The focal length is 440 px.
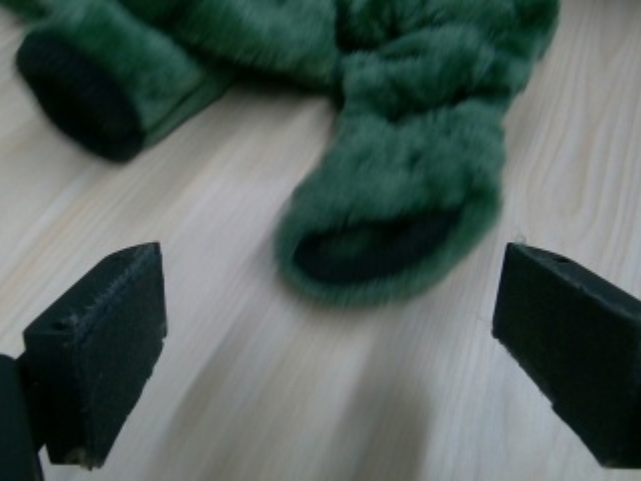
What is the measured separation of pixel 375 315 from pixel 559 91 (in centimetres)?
14.3

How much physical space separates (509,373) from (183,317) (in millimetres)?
96

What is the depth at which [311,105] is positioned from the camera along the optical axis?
0.18 m

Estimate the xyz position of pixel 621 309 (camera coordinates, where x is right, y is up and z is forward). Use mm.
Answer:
(46, -10, 69)

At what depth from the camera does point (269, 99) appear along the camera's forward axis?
178mm

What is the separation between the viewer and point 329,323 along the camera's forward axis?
13.0 centimetres

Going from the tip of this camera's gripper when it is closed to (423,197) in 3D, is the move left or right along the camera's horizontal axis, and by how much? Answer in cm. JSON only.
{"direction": "right", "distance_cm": 2.8}

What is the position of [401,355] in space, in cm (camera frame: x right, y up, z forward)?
(2.3, -3.3, 12.7)

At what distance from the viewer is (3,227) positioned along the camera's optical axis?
134mm

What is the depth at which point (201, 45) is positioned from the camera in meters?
0.15

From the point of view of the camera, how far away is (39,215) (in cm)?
13.8

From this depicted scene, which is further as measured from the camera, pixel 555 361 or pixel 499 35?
pixel 499 35

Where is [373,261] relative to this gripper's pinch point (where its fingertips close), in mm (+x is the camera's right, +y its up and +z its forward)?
(13, 1, 14)

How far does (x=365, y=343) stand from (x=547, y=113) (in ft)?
0.44

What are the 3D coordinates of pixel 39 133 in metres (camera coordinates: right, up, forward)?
(-0.106, 0.041, 0.157)

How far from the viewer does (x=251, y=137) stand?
166mm

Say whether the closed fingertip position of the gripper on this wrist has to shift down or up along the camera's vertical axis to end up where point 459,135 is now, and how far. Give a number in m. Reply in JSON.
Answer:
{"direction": "up", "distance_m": 0.041}

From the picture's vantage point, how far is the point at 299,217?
0.13 meters

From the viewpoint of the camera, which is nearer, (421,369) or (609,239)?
(421,369)

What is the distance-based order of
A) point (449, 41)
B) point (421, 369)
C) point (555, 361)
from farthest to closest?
point (449, 41) → point (421, 369) → point (555, 361)

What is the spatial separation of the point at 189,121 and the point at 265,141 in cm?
3.1

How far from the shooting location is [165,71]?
13.9 cm

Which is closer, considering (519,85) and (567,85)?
(519,85)

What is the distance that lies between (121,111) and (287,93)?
7.2 cm

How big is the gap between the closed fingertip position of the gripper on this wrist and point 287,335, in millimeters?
27

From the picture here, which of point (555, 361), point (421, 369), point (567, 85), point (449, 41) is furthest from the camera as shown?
point (567, 85)

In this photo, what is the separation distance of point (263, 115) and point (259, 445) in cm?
12.1
